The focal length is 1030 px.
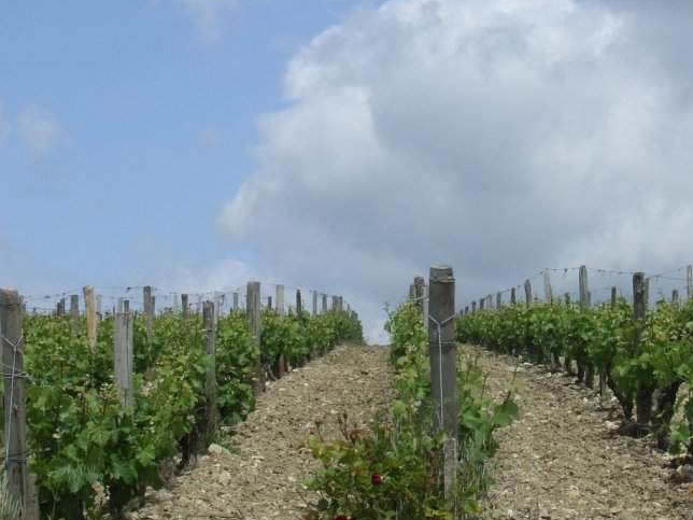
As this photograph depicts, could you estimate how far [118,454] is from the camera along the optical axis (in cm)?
735

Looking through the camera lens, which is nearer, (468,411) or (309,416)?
(468,411)

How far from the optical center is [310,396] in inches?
587

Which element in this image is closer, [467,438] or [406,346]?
[467,438]

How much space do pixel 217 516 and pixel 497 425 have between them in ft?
6.86

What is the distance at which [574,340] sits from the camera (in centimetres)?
1594

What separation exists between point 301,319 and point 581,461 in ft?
45.1

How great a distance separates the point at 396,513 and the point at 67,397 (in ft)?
10.5

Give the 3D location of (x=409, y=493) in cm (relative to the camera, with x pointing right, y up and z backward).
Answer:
(29, -106, -465)

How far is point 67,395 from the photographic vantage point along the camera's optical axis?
284 inches

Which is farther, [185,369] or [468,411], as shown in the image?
[185,369]

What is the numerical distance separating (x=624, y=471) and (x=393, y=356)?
9.78 m

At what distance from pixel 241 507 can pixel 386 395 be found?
697cm

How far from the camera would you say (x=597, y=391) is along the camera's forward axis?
14491 mm

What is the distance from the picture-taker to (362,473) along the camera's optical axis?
15.2ft

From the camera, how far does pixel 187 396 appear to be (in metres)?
9.15

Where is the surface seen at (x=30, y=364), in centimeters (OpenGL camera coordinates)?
(-333, -111, -1104)

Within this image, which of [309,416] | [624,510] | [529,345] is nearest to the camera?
[624,510]

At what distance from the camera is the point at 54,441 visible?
686 centimetres

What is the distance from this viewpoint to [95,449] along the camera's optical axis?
684 centimetres

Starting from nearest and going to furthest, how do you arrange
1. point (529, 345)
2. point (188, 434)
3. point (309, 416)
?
point (188, 434), point (309, 416), point (529, 345)

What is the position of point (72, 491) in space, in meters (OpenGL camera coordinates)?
(-1.75, -1.48, -6.65)

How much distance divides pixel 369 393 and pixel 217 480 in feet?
22.1
